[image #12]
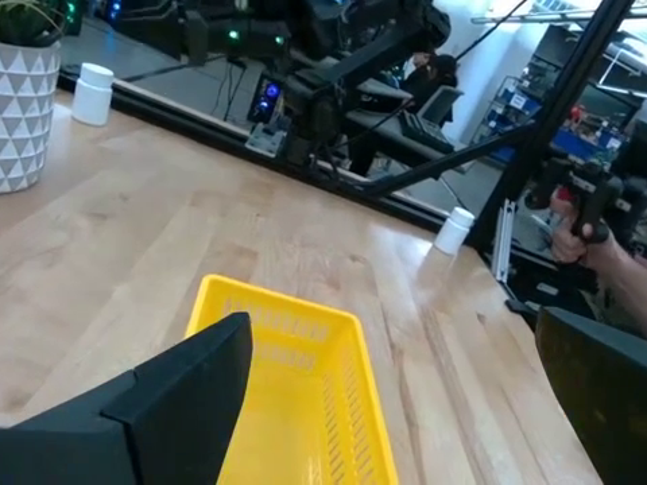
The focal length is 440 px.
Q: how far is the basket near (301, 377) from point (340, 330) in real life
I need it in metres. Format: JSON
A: {"estimate_m": 0.047}
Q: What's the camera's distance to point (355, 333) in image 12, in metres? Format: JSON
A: {"estimate_m": 0.303}
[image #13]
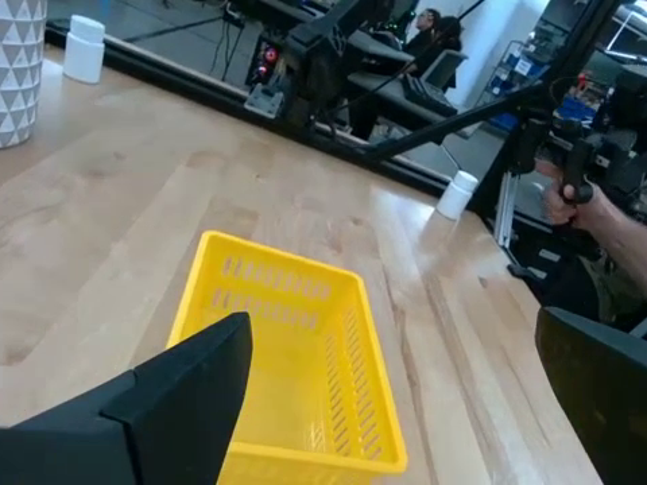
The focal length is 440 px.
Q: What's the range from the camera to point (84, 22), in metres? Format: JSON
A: {"estimate_m": 0.567}
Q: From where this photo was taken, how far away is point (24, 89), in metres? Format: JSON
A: {"estimate_m": 0.372}
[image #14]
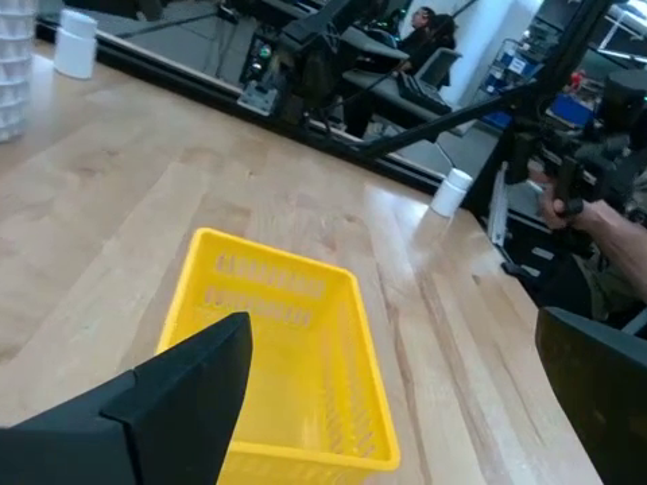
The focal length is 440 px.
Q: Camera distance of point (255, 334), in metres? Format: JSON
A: {"estimate_m": 0.310}
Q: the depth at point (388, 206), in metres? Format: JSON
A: {"estimate_m": 0.630}
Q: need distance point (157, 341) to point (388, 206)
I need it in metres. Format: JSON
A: {"estimate_m": 0.424}
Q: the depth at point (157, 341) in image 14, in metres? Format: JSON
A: {"estimate_m": 0.271}
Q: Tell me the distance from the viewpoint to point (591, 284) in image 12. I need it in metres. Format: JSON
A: {"estimate_m": 0.820}
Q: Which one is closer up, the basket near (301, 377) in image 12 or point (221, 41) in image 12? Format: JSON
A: {"estimate": "basket near (301, 377) in image 12"}
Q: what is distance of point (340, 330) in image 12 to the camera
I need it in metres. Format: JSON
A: {"estimate_m": 0.316}
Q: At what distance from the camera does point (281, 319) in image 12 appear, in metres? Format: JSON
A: {"estimate_m": 0.308}
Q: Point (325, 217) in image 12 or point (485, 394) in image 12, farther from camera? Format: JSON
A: {"estimate": "point (325, 217) in image 12"}
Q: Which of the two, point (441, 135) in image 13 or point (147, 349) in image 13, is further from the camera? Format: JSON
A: {"estimate": "point (441, 135) in image 13"}
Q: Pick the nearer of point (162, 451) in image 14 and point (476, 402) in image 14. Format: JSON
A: {"estimate": "point (162, 451) in image 14"}
